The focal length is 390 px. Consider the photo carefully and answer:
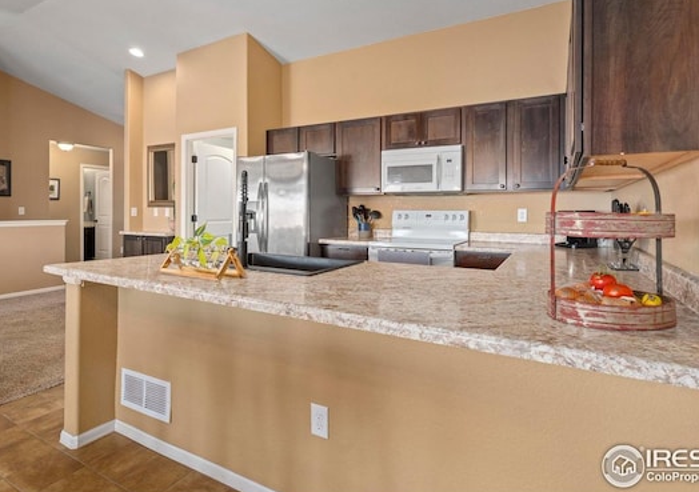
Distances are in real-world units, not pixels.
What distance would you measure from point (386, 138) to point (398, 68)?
0.83 metres

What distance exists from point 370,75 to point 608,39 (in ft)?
10.6

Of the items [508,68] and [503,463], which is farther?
[508,68]

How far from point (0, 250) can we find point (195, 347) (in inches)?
201

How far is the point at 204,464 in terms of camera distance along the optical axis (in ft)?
6.07

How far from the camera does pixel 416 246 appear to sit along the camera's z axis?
340cm

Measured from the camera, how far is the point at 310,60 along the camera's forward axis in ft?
14.4

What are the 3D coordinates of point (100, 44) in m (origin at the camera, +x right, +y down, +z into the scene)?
(-3.15, -2.55, 4.68)

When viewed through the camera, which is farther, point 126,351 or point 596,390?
point 126,351

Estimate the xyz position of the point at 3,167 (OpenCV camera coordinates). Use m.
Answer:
(-5.17, -1.18, 5.57)

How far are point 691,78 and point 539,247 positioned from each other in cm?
245

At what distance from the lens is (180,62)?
4538mm

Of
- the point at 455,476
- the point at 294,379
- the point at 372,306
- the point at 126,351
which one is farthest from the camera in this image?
the point at 126,351

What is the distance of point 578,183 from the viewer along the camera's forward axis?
2.49 meters

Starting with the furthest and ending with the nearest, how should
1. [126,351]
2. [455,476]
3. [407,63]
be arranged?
1. [407,63]
2. [126,351]
3. [455,476]

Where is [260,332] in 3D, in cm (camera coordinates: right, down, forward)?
(-38, 37, 167)

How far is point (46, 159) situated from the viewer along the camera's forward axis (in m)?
6.08

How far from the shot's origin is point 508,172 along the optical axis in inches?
129

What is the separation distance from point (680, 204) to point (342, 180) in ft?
9.84

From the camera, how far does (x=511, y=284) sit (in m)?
1.45

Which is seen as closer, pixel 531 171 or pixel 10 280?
pixel 531 171

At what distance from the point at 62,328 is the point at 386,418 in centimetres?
395

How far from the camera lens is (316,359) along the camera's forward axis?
1.54m
